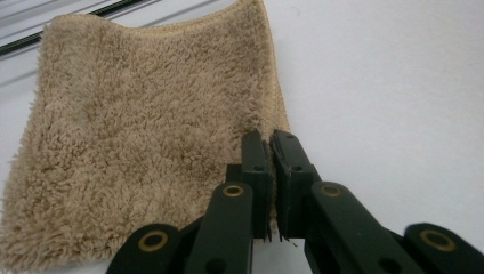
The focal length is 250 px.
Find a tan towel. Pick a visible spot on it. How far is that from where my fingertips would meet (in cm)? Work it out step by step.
Where the fingertips would meet: at (263, 153), depth ≈ 11.4 cm
Tan towel: at (153, 94), depth ≈ 14.0 cm
Forward = object depth − fingertip depth = 14.0 − 11.4 = 2.6 cm
Right of the fingertips ≈ -6.0 cm
Down from the fingertips ≈ -3.2 cm
Total distance = √(forward² + right² + down²) = √(2.6² + (-6.0)² + (-3.2)²) = 7.3 cm
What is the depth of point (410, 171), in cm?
13.3
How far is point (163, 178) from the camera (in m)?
0.113
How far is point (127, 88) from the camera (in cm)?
14.0
